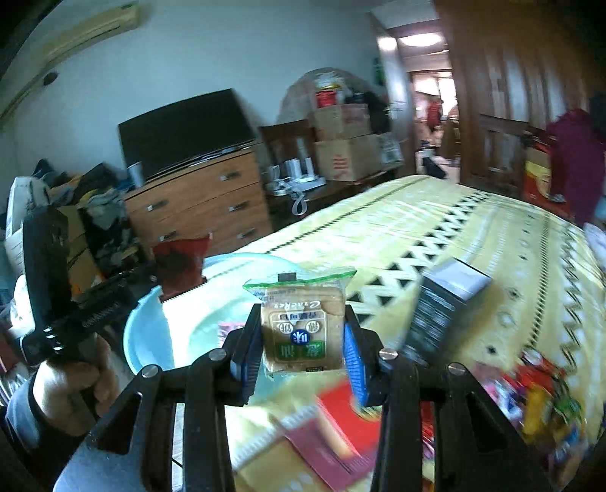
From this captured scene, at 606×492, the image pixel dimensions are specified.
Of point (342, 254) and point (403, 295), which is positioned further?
point (342, 254)

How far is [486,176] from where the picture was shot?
1.387m

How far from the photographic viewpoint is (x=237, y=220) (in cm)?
130.8

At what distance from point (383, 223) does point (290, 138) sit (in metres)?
1.251

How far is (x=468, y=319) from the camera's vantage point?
261mm

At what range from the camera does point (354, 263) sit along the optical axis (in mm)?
615

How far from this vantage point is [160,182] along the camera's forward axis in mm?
994

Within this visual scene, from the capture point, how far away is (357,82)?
6.037 feet

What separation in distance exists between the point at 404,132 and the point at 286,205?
1.561m

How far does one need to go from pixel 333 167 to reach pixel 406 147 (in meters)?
1.142

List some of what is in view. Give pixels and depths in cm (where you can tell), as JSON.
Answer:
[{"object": "clear cracker packet", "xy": [301, 326]}, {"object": "basin", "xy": [144, 333], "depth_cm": 35.2}, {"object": "dark box", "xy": [443, 303], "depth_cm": 24.4}]

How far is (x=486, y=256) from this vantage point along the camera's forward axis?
525mm

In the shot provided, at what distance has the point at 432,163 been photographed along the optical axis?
2.637 meters

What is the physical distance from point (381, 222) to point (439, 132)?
3.913 m

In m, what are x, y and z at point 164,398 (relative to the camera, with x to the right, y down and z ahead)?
(-0.045, 0.049, 0.055)

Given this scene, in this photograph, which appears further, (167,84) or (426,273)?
(167,84)

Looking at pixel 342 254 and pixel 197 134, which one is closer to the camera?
pixel 342 254

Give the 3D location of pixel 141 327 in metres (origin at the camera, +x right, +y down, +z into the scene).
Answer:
(-0.308, 0.145, 0.352)
